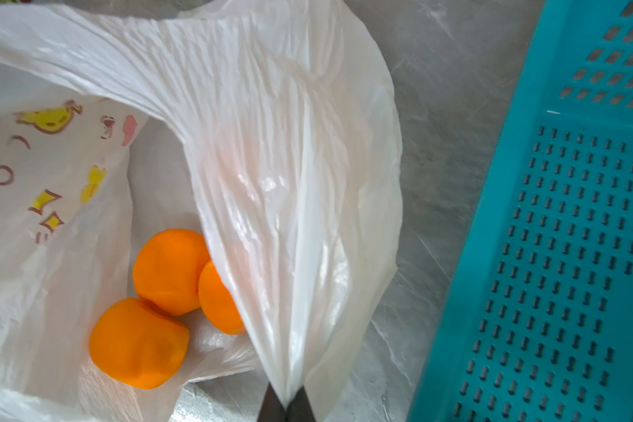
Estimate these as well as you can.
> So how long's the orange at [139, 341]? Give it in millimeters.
74 mm
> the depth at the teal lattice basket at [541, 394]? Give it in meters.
0.186 m
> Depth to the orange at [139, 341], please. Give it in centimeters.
20.9 cm
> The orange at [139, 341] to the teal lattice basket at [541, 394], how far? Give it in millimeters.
293 mm
